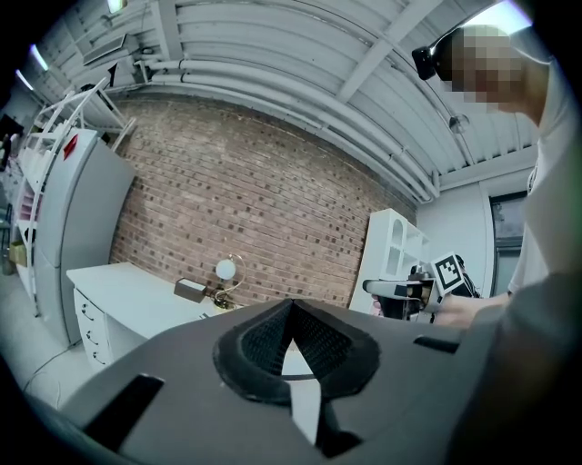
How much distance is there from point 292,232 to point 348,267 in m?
0.69

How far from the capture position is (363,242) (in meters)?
1.39

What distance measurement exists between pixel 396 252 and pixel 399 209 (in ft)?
3.03

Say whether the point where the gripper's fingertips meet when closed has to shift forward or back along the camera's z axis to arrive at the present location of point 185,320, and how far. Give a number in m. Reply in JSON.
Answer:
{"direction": "forward", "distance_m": 0.431}

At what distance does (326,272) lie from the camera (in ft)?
4.01

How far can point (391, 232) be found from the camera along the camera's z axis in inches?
43.35

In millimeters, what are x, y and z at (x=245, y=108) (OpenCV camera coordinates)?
(-489, -1299, 1109)

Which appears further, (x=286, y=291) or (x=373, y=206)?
(x=373, y=206)

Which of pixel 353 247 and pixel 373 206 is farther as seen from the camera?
pixel 373 206

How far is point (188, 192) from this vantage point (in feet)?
3.04

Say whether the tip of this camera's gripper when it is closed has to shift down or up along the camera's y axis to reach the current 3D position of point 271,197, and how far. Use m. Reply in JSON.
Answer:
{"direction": "up", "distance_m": 0.344}

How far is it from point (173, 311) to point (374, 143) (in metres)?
2.19

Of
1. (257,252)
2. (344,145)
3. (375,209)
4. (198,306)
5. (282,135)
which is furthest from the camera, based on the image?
(375,209)

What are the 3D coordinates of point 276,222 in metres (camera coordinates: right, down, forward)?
(-0.123, -0.074, 1.124)

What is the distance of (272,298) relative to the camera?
3.488 feet

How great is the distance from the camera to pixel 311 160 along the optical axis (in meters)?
1.27

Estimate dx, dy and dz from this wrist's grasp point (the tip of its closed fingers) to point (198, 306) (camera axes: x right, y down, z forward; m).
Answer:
(-0.613, 0.433, 0.618)

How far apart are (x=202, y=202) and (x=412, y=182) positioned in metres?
2.36

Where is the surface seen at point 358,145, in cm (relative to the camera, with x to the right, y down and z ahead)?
(74.4, -96.1, 129.1)

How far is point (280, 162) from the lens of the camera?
1175 millimetres

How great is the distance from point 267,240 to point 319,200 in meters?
0.61

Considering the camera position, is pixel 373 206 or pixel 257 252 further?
pixel 373 206

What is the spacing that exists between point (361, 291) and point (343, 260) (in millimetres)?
350

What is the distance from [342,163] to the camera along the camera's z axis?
139.6 cm

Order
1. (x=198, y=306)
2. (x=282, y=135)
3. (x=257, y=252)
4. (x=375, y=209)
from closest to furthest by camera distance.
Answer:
1. (x=198, y=306)
2. (x=257, y=252)
3. (x=282, y=135)
4. (x=375, y=209)

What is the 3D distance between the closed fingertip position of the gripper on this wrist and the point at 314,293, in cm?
119.5

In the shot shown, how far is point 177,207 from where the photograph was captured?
35.20 inches
